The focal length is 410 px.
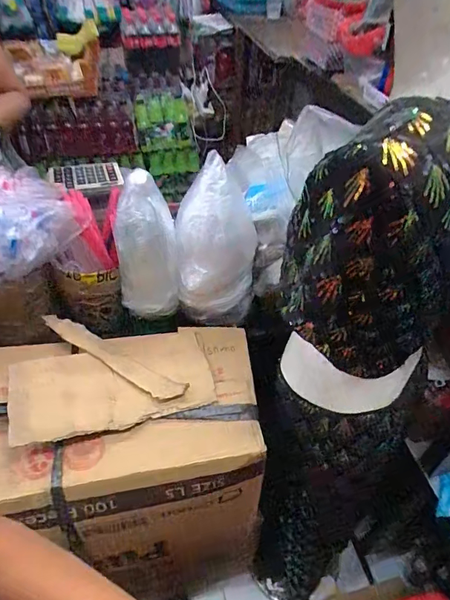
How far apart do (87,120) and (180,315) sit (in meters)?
1.39

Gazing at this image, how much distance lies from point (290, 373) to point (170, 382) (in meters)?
0.19

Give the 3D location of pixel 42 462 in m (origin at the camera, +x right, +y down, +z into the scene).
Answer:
(-0.248, 0.221, 0.565)

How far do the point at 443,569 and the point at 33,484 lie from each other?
42.93 inches

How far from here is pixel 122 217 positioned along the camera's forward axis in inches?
25.36

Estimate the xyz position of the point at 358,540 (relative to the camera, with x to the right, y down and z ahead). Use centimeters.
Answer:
(38.1, 68.9, 118.6)

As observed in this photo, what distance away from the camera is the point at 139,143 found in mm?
1893

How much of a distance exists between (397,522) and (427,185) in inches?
44.78

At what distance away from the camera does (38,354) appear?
0.68 meters

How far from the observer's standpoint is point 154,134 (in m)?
1.85

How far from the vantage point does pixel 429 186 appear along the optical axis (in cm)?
34.4

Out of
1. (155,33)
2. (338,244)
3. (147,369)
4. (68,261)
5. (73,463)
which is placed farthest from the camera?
(155,33)

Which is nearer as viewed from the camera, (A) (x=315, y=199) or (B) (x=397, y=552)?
(A) (x=315, y=199)

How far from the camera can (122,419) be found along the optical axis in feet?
1.98

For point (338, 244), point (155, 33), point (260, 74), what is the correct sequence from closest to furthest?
point (338, 244), point (260, 74), point (155, 33)

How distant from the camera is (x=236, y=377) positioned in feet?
2.23

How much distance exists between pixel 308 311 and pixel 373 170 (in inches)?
7.26

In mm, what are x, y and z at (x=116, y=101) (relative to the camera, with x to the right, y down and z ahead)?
(-477, -876, 1830)

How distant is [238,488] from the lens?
638mm

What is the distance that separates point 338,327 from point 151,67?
1795 millimetres

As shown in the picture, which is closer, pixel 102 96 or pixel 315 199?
pixel 315 199

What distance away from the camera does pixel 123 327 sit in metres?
0.81

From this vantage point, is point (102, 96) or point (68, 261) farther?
point (102, 96)
